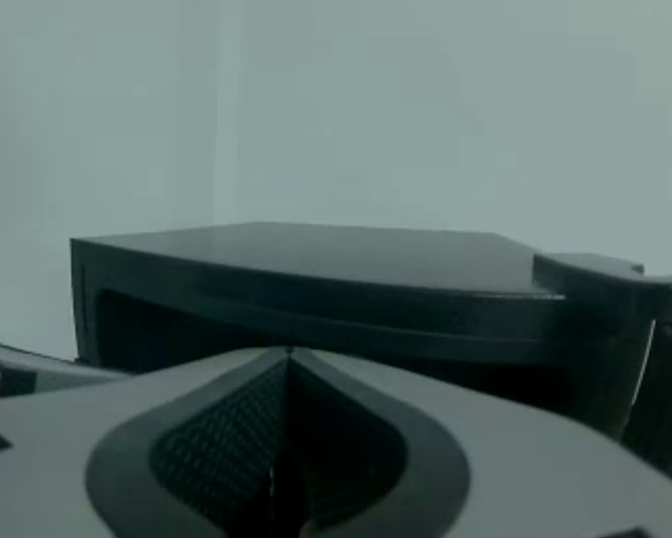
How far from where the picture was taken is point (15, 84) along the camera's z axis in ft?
0.938

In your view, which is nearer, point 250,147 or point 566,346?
point 566,346

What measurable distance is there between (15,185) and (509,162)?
82.2 centimetres

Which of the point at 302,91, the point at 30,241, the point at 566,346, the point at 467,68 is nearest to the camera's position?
the point at 566,346

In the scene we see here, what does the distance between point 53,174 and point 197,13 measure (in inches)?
20.28

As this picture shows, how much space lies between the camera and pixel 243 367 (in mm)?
100

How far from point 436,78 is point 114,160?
63.4 cm

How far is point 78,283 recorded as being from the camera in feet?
0.684

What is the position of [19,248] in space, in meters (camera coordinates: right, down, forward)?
(-0.499, -0.006, 0.366)

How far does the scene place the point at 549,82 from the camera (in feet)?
1.459

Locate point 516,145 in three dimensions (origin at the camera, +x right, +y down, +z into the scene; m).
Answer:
(0.318, -0.199, 0.489)

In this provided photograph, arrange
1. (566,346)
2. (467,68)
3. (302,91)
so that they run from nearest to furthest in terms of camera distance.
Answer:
(566,346) → (467,68) → (302,91)

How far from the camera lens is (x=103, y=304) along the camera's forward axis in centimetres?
21.3

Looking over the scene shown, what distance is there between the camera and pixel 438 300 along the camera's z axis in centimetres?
14.2

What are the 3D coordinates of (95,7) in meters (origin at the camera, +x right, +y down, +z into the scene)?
(-0.444, -0.465, 0.354)

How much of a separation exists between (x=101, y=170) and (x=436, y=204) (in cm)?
62.5

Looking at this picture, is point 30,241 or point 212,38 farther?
point 212,38

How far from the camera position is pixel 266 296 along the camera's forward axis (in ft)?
0.536

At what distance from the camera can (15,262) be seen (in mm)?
365

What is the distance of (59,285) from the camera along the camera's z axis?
1.459 ft

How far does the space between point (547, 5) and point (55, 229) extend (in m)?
0.977

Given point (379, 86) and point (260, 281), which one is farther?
point (379, 86)
